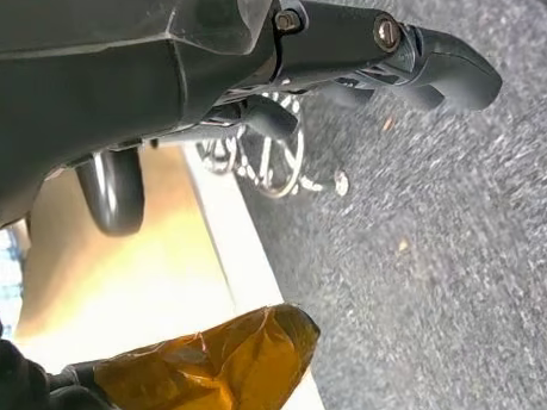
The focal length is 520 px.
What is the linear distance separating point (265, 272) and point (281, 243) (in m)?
0.054

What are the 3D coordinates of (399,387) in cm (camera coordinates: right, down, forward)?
(16.5, 23.9, 64.6)

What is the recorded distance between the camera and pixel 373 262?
2.106ft

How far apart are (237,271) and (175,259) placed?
9.2 cm

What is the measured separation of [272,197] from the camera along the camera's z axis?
0.809m

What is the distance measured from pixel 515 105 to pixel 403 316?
0.965 ft

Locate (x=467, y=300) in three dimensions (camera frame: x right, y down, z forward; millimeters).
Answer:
(204, 101, 516)

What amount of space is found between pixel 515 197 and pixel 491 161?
4.1 cm

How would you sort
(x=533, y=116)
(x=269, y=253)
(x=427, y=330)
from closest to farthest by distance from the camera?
(x=533, y=116) → (x=427, y=330) → (x=269, y=253)

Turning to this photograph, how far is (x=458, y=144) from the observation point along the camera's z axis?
493mm

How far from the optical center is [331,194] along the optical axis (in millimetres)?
689

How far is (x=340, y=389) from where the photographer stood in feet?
2.534

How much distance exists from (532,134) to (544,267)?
119 mm

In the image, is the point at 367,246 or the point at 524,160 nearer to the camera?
the point at 524,160

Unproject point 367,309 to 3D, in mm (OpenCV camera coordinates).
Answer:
(126, 139, 671)

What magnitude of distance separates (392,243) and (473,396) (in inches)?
7.68

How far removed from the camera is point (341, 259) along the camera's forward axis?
2.301 ft

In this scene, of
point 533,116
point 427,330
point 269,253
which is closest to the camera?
point 533,116

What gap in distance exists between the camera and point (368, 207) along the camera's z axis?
2.069ft

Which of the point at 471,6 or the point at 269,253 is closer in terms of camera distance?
the point at 471,6

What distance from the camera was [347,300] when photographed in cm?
70.7

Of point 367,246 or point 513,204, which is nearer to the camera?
point 513,204

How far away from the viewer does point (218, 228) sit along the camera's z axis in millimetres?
805
